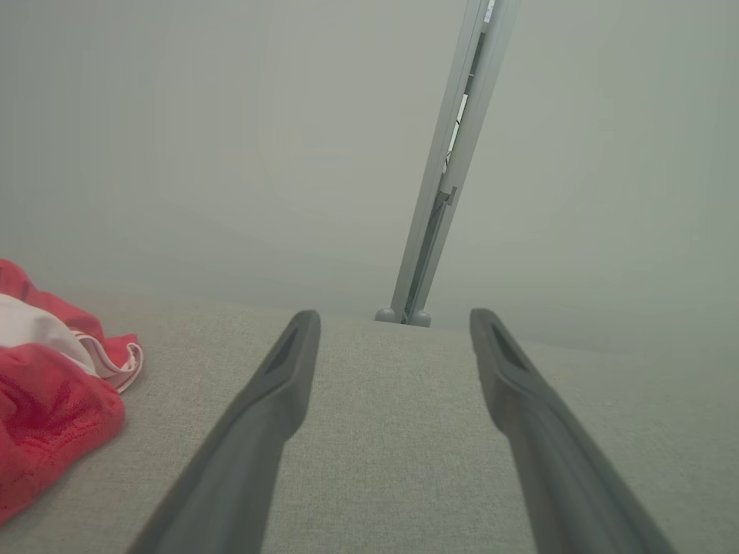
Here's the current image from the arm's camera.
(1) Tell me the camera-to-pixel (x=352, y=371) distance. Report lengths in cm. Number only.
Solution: 36.3
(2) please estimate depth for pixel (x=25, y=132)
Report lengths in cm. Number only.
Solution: 61.0
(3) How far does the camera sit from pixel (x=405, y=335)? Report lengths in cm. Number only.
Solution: 46.0
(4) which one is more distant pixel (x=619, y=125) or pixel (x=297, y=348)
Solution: pixel (x=619, y=125)
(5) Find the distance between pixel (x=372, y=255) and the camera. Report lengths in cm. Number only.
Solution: 72.3
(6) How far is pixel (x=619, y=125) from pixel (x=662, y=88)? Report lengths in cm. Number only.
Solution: 8.9
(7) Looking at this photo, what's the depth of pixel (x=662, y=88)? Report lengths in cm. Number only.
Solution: 60.7
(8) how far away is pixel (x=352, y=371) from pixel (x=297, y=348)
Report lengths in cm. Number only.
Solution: 28.1
